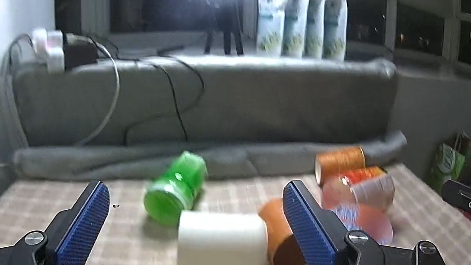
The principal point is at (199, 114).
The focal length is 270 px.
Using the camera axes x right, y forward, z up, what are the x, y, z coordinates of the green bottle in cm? (-3.3, 33.9, -10.8)
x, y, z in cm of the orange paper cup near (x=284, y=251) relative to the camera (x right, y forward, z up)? (10.7, 28.3, -16.9)
